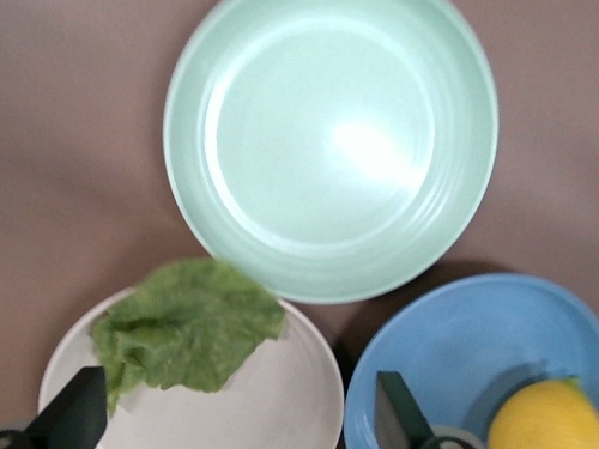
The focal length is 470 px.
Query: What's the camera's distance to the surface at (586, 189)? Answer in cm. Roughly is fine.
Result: Roughly 33 cm from the viewpoint.
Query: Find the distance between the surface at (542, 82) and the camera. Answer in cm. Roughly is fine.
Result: Its depth is about 31 cm.
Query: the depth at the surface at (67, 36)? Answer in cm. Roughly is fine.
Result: Looks like 26 cm.
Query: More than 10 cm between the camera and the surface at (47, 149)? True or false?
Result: true
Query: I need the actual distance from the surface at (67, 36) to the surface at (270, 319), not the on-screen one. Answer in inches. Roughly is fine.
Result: Roughly 8 in in a straight line.
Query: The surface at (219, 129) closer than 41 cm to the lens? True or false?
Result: true
